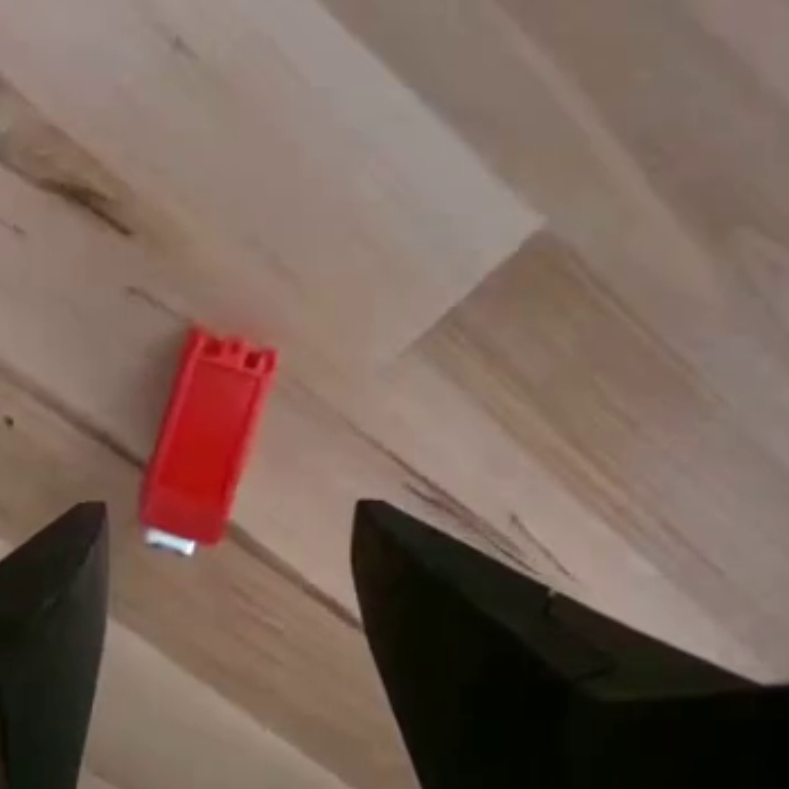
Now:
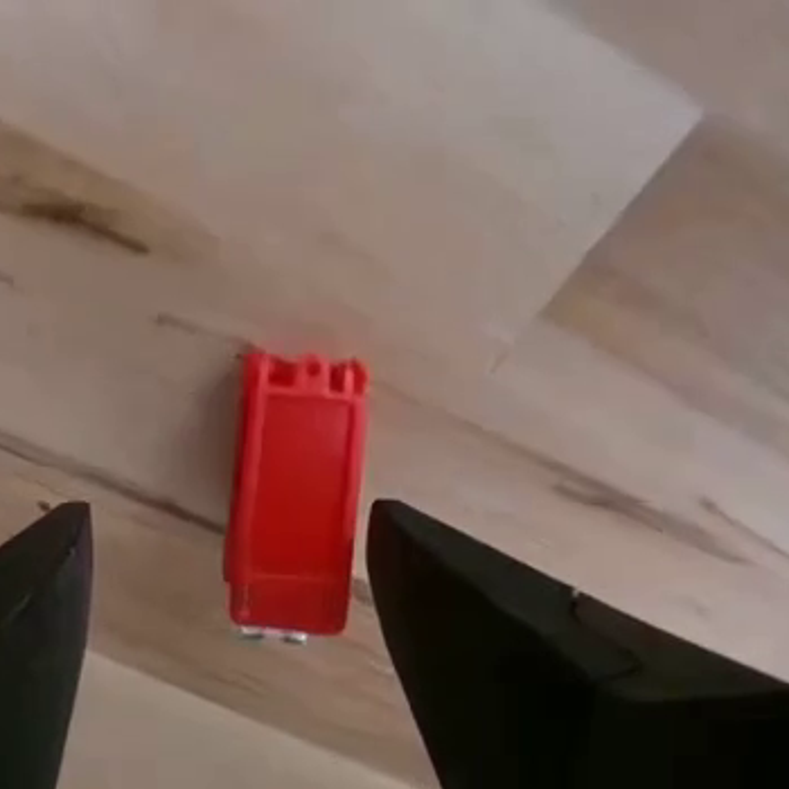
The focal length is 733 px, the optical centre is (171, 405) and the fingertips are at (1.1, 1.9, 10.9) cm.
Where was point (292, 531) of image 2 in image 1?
[194, 469]
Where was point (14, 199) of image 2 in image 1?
[41, 175]
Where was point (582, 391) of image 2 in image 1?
[435, 412]
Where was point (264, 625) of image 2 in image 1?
[159, 538]
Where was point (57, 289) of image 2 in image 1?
[58, 249]
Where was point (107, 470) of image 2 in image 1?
[61, 397]
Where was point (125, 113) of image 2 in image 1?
[136, 132]
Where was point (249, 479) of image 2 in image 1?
[171, 422]
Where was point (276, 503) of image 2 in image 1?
[185, 445]
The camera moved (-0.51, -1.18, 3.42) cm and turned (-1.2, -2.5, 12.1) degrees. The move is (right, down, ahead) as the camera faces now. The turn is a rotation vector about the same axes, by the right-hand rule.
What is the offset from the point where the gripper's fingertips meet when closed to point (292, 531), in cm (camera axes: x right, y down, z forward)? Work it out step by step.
In image 1: (194, 469)
Lens distortion: small
With the camera's turn undone = (194, 469) rotated by (1.2, 2.5, -12.1) degrees = (237, 444)
Disparity in y = 444 - 531 = -87 px
Pixels from centre = 444 - 405 = 39 px
Depth = (focal length * move down - pixels from centre * move ahead) / disparity = (733 * (-1.18) - 39 * 3.42) / (-87) = (-864.94 - 133.38) / (-87) = -998.32 / (-87) = 11.5 cm
Right of the camera = (x - centre x) * depth / focal length = (292 - 171) * 11.5 / 733 = 1.9 cm
Down from the camera = (y - centre y) * depth / focal length = (531 - 405) * 11.5 / 733 = 2.0 cm
From the fingertips = (right, down, depth) - fingertips = (1.9, 2.0, 11.5) - (1.1, 1.9, 10.9) = (0.8, 0.1, 0.6) cm
Between the fingers? maybe
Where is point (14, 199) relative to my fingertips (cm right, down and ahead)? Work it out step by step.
In image 1: (41, 175)
Lens distortion: small
With the camera's turn undone = (41, 175) rotated by (1.2, 2.5, -12.1) degrees = (26, 189)
Disparity in x = 26 - 14 = 12 px
Pixels from centre = 26 - 171 = -145 px
Depth = (focal length * move right - pixels from centre * move ahead) / disparity = (733 * (-0.51) - (-145) * 3.42) / 12 = (-373.83 - (-495.9)) / 12 = 122.07 / 12 = 10.2 cm
Right of the camera = (x - centre x) * depth / focal length = (14 - 171) * 10.2 / 733 = -2.2 cm
Down from the camera = (y - centre y) * depth / focal length = (199 - 405) * 10.2 / 733 = -2.9 cm
From the fingertips = (right, down, depth) - fingertips = (-2.2, -2.9, 10.2) - (1.1, 1.9, 10.9) = (-3.3, -4.8, -0.7) cm
Between the fingers? no
